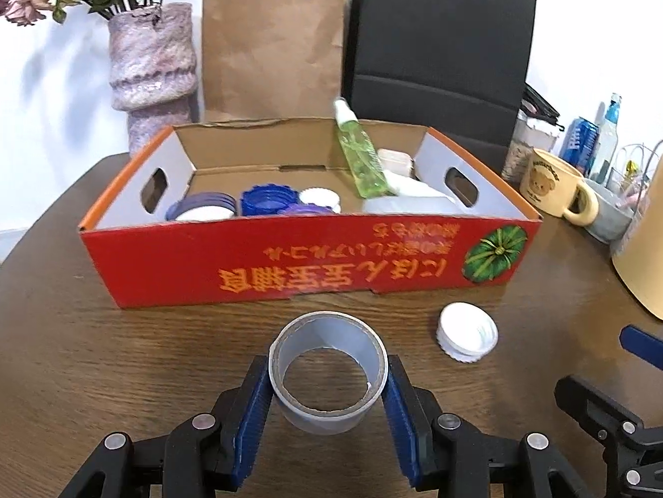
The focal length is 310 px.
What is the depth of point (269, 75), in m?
0.344
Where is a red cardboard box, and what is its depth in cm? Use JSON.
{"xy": [147, 260], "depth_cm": 16.2}
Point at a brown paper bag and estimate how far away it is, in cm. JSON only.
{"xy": [273, 40], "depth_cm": 31.3}
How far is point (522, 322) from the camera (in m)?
0.208
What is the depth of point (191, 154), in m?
0.325
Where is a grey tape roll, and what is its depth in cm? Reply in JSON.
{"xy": [323, 329], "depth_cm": 12.3}
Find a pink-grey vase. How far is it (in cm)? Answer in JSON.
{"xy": [153, 58], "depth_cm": 26.2}
